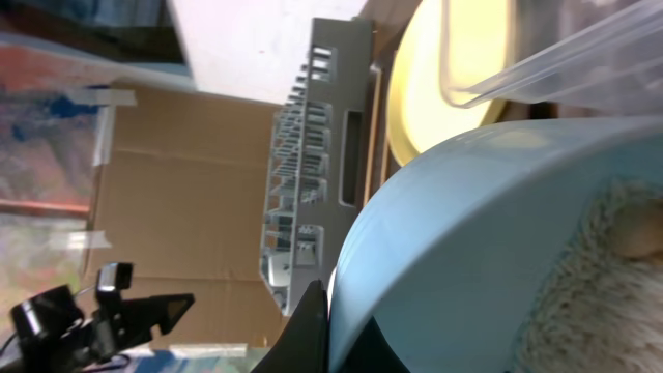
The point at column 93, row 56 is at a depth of 100.0 centimetres.
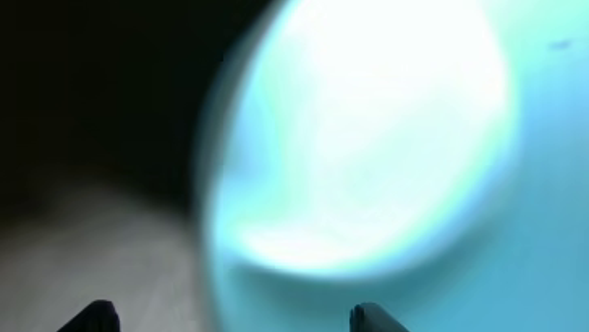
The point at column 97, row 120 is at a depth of 11.1 centimetres.
